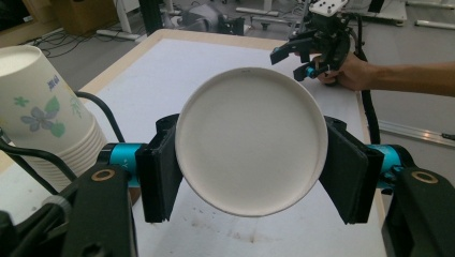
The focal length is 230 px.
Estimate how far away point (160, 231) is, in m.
0.269
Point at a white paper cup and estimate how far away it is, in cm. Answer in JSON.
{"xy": [47, 123], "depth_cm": 19.6}
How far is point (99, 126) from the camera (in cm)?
25.1
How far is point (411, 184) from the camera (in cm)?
6.3
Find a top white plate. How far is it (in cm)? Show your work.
Position in the image: (251, 135)
Endpoints: (176, 141), (326, 141)
Size in pixels = 326 - 176 = 150 px
True size ≈ 5.7 cm
Depth = focal length · true size / size in pixels = 230 · 5.7 / 150 = 8.7 cm
